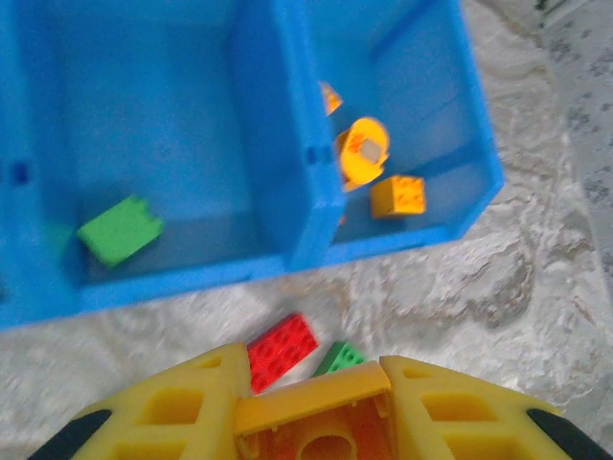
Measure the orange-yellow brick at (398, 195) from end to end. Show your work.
Actual size ≈ 4.9 cm
Edges: (371, 198), (424, 194)
Size in the image = √((424 − 371)² + (198 − 194)²) = 53 px
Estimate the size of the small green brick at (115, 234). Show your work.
Actual size ≈ 4.2 cm
Edges: (92, 250), (149, 213)
Size in the image = √((149 − 92)² + (250 − 213)²) = 68 px
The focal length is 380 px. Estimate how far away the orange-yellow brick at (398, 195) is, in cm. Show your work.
Depth = focal length × actual size ÷ size in the image = 380 × 4.9 ÷ 53 = 35.1 cm
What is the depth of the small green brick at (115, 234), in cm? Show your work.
Depth = focal length × actual size ÷ size in the image = 380 × 4.2 ÷ 68 = 23.5 cm
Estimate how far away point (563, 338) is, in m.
0.445
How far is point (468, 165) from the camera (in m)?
0.299
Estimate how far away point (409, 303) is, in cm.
36.6
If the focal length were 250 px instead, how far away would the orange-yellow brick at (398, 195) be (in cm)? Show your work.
Depth = focal length × actual size ÷ size in the image = 250 × 4.9 ÷ 53 = 23.1 cm
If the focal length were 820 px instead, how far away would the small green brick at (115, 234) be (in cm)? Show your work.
Depth = focal length × actual size ÷ size in the image = 820 × 4.2 ÷ 68 = 50.6 cm
